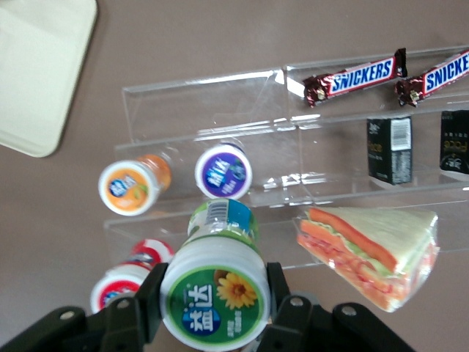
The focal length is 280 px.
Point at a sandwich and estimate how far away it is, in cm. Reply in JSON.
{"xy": [383, 249], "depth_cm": 21.4}
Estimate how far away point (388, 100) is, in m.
0.430
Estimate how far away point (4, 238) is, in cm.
46.9
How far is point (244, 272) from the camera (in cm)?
12.9
